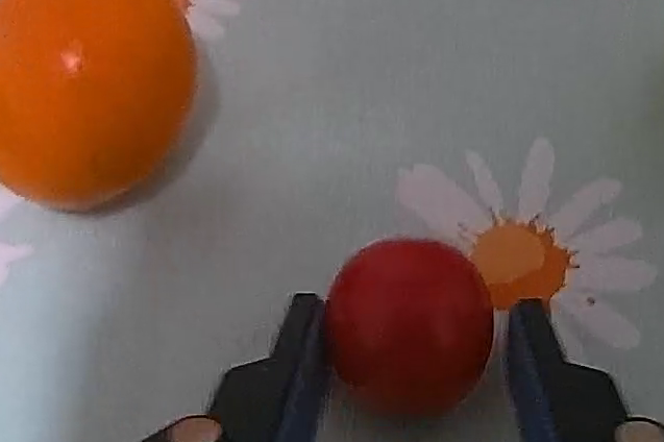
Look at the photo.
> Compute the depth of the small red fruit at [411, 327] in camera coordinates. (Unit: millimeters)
about 104mm
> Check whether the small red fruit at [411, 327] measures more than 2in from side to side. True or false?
false
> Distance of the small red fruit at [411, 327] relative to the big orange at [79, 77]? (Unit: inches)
about 3.2in
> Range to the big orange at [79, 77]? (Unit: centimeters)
about 11.5cm
